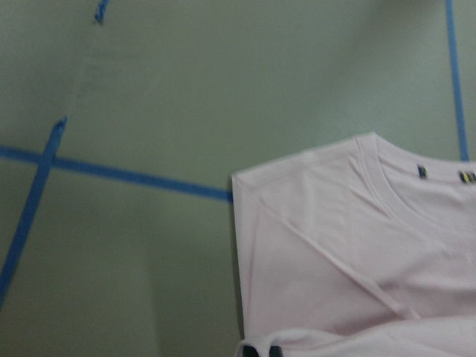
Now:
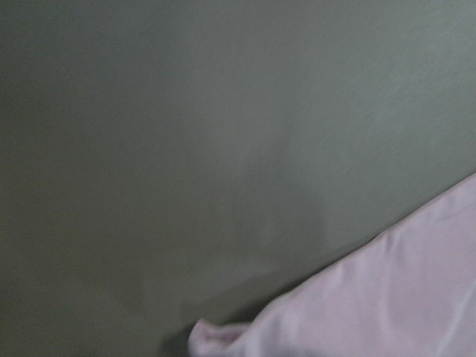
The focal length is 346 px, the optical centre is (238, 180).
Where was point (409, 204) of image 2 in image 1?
out of view
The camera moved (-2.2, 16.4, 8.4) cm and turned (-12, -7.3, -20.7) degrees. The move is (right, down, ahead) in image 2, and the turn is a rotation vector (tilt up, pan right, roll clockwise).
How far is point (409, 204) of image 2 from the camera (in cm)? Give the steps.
In image 1: out of view, so can't triangulate
Depth by eye ~ 20.7 cm
